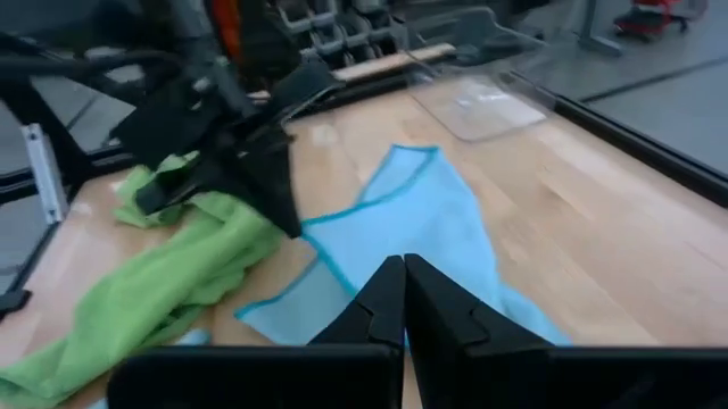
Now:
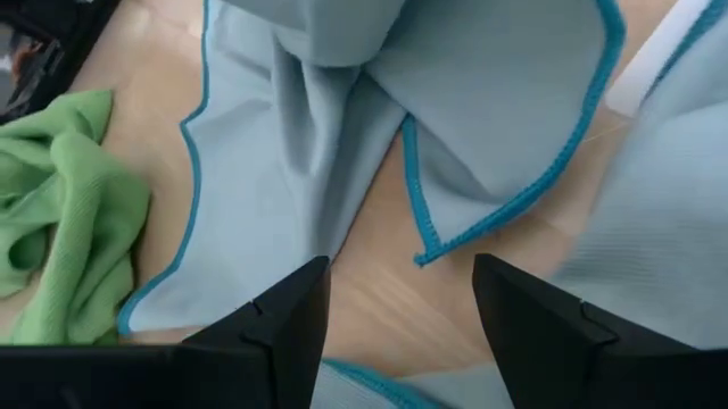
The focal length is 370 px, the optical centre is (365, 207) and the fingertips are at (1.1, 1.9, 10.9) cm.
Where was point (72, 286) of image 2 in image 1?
[214, 267]
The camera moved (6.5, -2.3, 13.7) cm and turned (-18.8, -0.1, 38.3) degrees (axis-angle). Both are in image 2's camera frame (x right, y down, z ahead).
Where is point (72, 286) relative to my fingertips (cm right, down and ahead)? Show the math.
Same point in image 1: (214, 267)
Lens distortion: small
Corrected for the turn = (214, 267) rotated by (18.8, 0.1, -38.3) degrees = (249, 231)
Shift in x = 249 - 72 = 177 px
Pixels from centre = 249 - 365 = -116 px
Depth = (focal length * move right - pixels from centre * move ahead) / shift = (370 * 6.5 - (-116) * 13.7) / 177 = (2405 - (-1589.2)) / 177 = 3994.2 / 177 = 22.6 cm
Right of the camera ~ -18.2 cm
Down from the camera ~ 4.9 cm
Offset = (right, down, depth) - fingertips = (-18.2, 4.9, 22.6) - (1.1, 1.9, 10.9) = (-19.3, 3.0, 11.7) cm
Between the fingers? no
